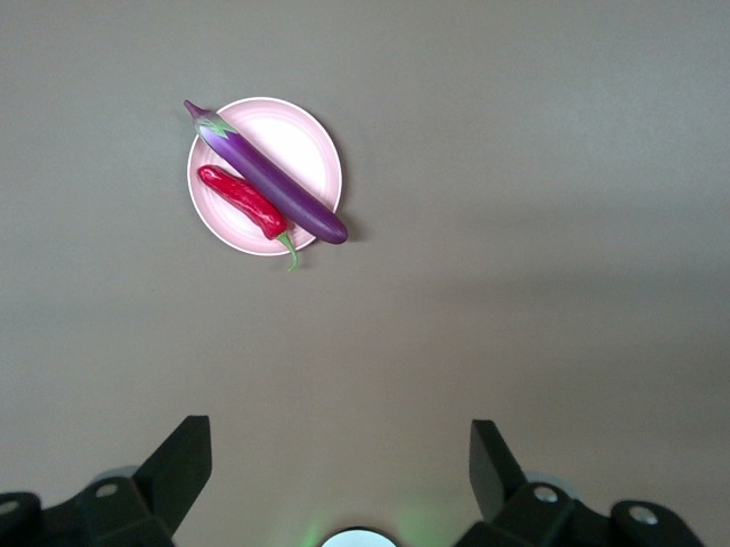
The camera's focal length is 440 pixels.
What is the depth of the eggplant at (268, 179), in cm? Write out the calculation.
Real size ~ 23.9 cm
Edge pixels: (189, 112), (342, 242)
Size in pixels = sqrt((342 - 189)**2 + (242 - 112)**2) = 201 px
Distance from the camera = focal length * real size / size in pixels = 440 * 23.9 / 201 = 52.3 cm
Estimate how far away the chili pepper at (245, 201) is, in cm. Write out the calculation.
Real size ~ 15.9 cm
Edge pixels: (209, 164), (297, 255)
Size in pixels = sqrt((297 - 209)**2 + (255 - 164)**2) = 127 px
Distance from the camera = focal length * real size / size in pixels = 440 * 15.9 / 127 = 55.1 cm
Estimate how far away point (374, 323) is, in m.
0.63
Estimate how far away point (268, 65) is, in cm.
55.7
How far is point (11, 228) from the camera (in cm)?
61.5
